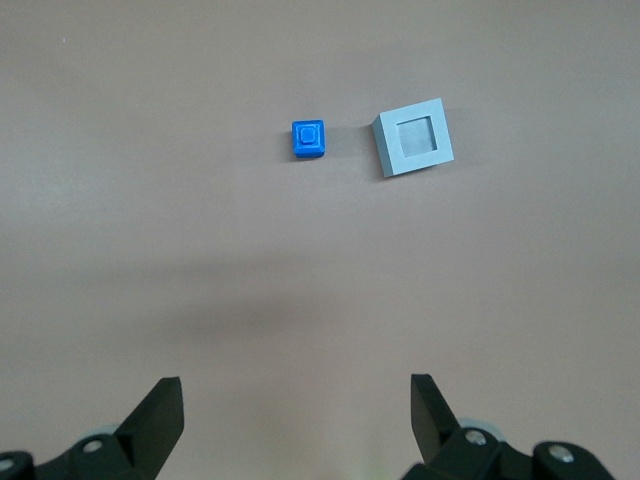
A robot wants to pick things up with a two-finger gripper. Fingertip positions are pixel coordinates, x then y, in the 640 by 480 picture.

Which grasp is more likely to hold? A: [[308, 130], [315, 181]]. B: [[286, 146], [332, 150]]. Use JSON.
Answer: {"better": "B", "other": "finger_hits_object"}

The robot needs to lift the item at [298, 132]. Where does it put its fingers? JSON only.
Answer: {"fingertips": [[286, 140], [330, 138]]}

